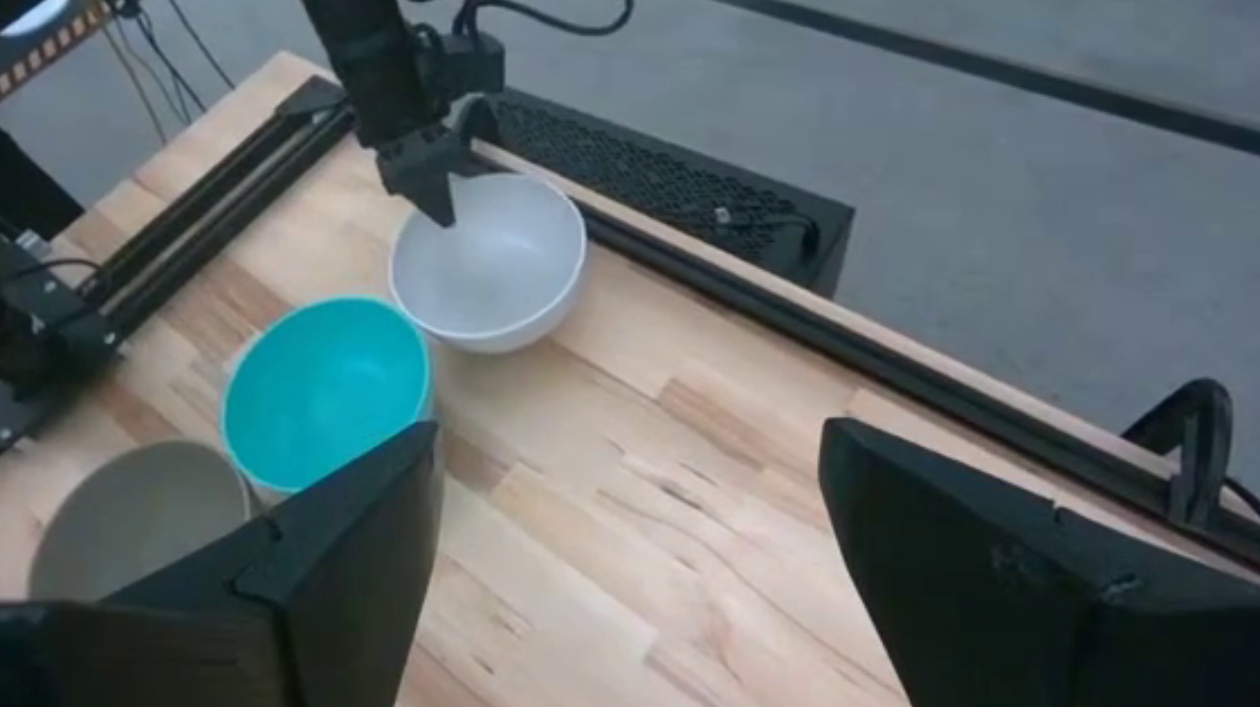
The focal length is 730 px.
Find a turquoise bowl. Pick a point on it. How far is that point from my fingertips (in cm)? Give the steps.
Where the fingertips would meet: pixel (633, 446), depth ≈ 10.9 cm
Turquoise bowl: pixel (326, 393), depth ≈ 56.5 cm
Ahead = object depth − fingertip depth = 56.5 − 10.9 = 45.6 cm
Right of the fingertips ≈ -19.3 cm
Down from the fingertips ≈ 3.7 cm
Straight-line distance = √(ahead² + right² + down²) = √(45.6² + (-19.3)² + 3.7²) = 49.7 cm
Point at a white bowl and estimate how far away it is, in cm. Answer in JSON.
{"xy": [486, 274], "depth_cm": 59.5}
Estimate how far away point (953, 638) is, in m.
0.077
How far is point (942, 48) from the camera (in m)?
1.910
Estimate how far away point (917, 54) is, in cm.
190.6
